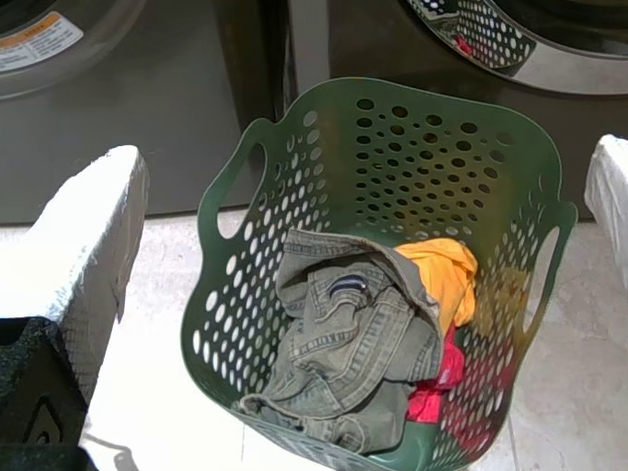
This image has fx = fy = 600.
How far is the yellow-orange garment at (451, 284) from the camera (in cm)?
80.2
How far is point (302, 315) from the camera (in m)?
0.745
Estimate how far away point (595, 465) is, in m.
0.715
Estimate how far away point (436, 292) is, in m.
0.719
